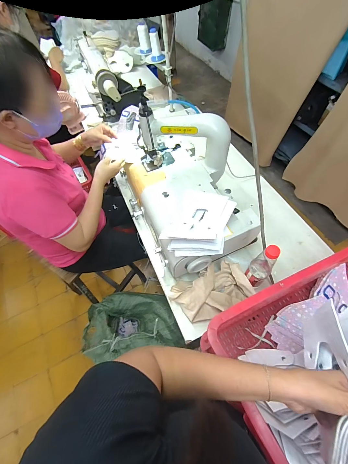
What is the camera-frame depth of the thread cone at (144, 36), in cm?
108.3
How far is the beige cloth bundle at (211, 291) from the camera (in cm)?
62.5
